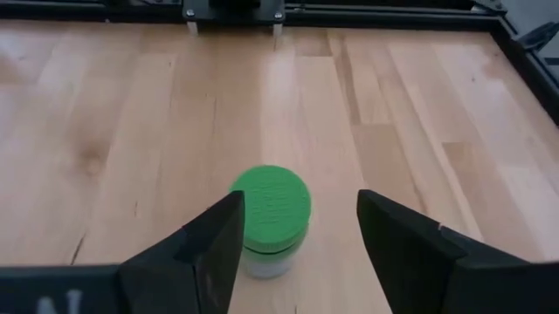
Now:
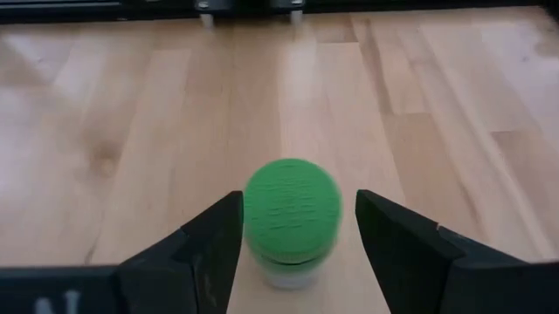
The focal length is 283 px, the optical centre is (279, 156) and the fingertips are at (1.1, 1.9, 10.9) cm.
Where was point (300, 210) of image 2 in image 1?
[278, 208]
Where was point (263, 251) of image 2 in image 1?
[245, 243]
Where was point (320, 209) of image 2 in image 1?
[294, 207]
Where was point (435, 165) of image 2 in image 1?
[395, 170]
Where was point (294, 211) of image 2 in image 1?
[272, 209]
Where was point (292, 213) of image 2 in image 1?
[270, 210]
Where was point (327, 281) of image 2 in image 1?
[298, 268]
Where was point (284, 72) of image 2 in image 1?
[265, 82]
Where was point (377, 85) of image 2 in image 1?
[348, 97]
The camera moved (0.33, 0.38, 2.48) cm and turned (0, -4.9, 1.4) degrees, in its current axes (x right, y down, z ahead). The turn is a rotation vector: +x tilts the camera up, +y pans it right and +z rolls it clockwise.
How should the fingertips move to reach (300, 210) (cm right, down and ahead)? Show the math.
Same point in image 1: (278, 208)
Lens distortion: small
With the camera's turn undone = (278, 208) rotated by (0, 4.9, -1.4) degrees = (304, 208)
Disparity in x = 304 - 300 = 4 px, too small to triangulate
Estimated depth ≈ 12.4 cm
Right of the camera = (x - centre x) × depth / focal length = (300 - 279) × 12.4 / 283 = 0.9 cm
Down from the camera = (y - centre y) × depth / focal length = (210 - 156) × 12.4 / 283 = 2.4 cm
From the fingertips = (right, down, depth) - fingertips = (0.9, 2.4, 12.4) - (1.1, 1.9, 10.9) = (-0.2, 0.5, 1.5) cm
Between the fingers? maybe
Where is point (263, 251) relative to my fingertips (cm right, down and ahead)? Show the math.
Same point in image 1: (245, 243)
Lens distortion: small
With the camera's turn undone = (245, 243) rotated by (0, 4.9, -1.4) degrees = (271, 243)
Disparity in x = 271 - 263 = 8 px, too small to triangulate
Estimated depth ≈ 12.3 cm
Right of the camera = (x - centre x) × depth / focal length = (263 - 279) × 12.3 / 283 = -0.7 cm
Down from the camera = (y - centre y) × depth / focal length = (251 - 156) × 12.3 / 283 = 4.1 cm
From the fingertips = (right, down, depth) - fingertips = (-0.7, 4.1, 12.3) - (1.1, 1.9, 10.9) = (-1.8, 2.2, 1.4) cm
Between the fingers? no
